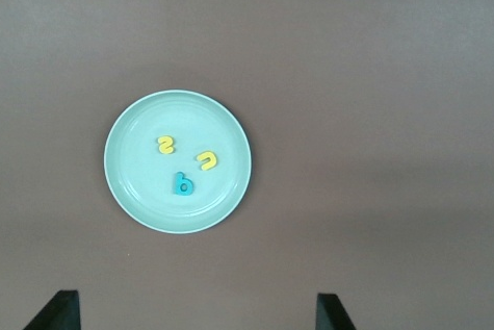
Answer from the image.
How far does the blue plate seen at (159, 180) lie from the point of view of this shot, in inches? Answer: about 22.3 inches
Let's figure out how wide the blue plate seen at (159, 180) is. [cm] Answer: about 19.9 centimeters
